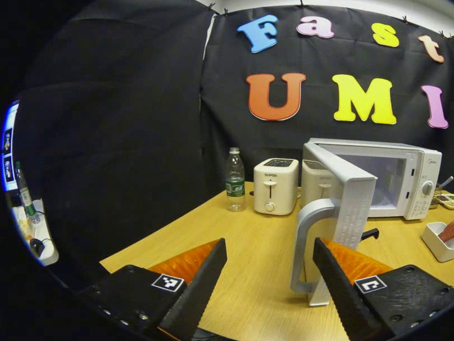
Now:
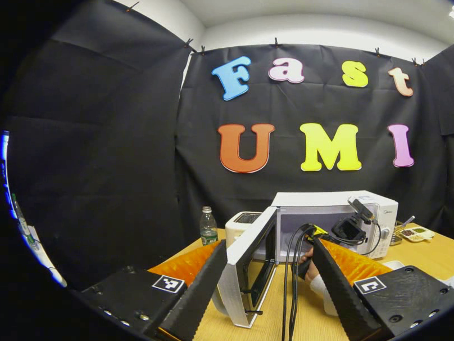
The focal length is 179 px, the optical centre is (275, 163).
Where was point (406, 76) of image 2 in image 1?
[436, 44]
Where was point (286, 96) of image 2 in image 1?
[316, 49]
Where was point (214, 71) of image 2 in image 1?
[239, 28]
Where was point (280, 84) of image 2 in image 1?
[310, 38]
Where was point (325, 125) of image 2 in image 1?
[358, 78]
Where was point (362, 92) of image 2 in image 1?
[393, 51]
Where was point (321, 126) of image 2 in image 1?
[354, 78]
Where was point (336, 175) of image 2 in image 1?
[370, 127]
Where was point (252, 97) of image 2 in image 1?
[280, 50]
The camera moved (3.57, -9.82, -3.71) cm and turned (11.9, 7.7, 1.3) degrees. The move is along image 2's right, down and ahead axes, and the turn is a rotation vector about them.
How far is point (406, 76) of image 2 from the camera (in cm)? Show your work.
Match in image 1: (436, 44)
Lens distortion: too large to triangulate
Depth: about 88.0 cm
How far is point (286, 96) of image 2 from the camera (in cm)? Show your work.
Match in image 1: (316, 49)
Lens distortion: too large to triangulate
Depth: about 95.4 cm
